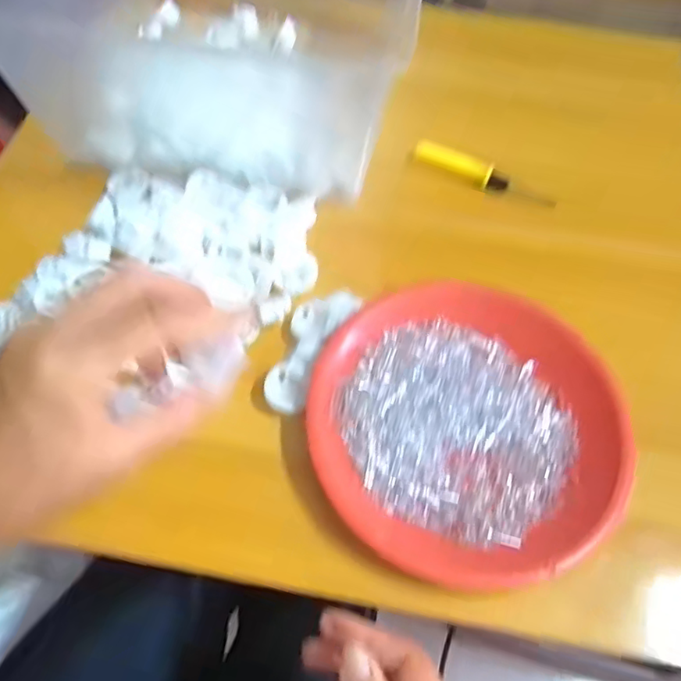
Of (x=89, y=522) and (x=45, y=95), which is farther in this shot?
(x=45, y=95)

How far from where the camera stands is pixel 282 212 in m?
0.453

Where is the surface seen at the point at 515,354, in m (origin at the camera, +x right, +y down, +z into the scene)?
(0.121, 0.009, 0.403)

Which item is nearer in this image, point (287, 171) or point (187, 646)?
point (187, 646)

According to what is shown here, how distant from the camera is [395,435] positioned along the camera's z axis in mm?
357

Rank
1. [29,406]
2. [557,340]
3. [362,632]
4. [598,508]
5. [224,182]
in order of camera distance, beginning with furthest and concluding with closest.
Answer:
[224,182], [557,340], [598,508], [362,632], [29,406]

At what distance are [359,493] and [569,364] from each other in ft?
0.535

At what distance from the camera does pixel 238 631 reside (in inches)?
16.58

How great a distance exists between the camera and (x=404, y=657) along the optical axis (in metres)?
0.277

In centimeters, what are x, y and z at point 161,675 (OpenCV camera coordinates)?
(-12.4, 23.2, 40.4)

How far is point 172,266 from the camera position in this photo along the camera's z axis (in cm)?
41.3

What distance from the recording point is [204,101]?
0.482 m

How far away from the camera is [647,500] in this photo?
432 millimetres

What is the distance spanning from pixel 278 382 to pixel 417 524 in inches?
4.86

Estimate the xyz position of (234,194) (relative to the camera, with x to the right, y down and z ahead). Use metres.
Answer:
(-0.083, -0.114, 0.455)

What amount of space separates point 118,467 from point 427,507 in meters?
0.184

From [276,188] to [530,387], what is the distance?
0.803ft

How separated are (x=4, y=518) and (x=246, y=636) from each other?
0.837 ft

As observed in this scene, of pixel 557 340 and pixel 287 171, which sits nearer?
pixel 557 340

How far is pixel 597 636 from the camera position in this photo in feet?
1.406

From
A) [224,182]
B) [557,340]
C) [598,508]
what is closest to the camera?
[598,508]

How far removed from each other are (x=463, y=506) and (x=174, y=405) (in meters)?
0.189

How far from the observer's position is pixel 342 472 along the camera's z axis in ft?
1.121
